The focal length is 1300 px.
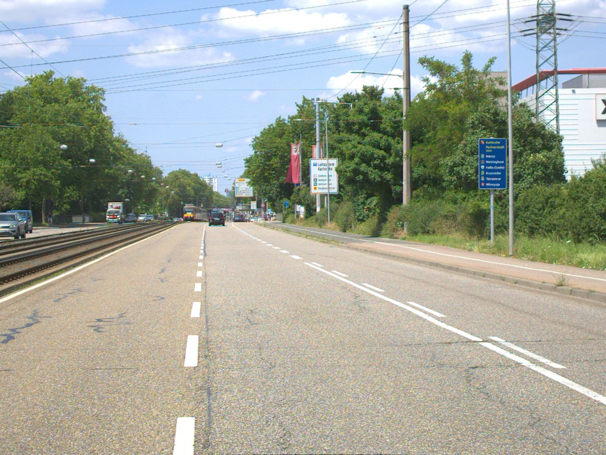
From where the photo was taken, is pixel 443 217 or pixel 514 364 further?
pixel 443 217

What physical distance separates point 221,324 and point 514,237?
25.7 metres

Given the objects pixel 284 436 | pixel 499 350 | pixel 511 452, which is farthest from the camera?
pixel 499 350

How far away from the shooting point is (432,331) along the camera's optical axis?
16.2 meters

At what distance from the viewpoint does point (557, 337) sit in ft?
50.4

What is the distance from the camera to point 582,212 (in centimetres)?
4340

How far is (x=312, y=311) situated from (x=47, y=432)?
35.0 ft

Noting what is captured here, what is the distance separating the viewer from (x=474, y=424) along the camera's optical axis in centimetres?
924

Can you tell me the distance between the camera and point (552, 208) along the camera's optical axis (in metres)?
46.2

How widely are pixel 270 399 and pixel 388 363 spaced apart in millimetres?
2622

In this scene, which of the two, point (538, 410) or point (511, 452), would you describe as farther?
point (538, 410)

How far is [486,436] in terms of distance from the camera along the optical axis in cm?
885

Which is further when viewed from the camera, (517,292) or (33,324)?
(517,292)

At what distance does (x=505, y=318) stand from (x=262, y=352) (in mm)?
5433

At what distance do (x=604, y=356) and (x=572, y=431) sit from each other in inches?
183

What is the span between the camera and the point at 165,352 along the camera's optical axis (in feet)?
45.5

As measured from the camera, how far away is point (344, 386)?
1134 cm

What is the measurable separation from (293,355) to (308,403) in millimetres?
3305

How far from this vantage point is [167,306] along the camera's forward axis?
812 inches

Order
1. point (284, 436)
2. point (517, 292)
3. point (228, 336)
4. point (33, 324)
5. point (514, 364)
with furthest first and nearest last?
1. point (517, 292)
2. point (33, 324)
3. point (228, 336)
4. point (514, 364)
5. point (284, 436)

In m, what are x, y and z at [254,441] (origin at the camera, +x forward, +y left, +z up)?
(8.66, 0.32, -1.41)

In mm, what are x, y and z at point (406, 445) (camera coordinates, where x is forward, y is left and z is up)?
(8462, -677, -1411)

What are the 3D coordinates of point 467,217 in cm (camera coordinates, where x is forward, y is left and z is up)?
(5743, -729, 46)
